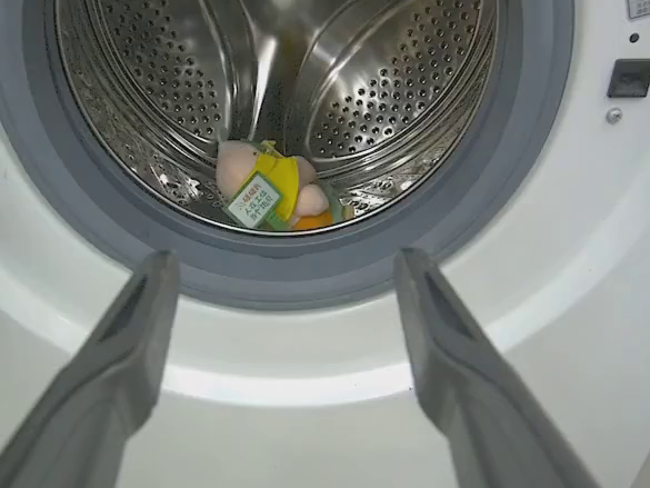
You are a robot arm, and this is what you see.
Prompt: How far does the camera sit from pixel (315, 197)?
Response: 530 millimetres

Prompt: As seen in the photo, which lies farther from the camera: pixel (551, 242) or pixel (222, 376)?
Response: pixel (222, 376)

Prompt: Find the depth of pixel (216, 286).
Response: 394 millimetres

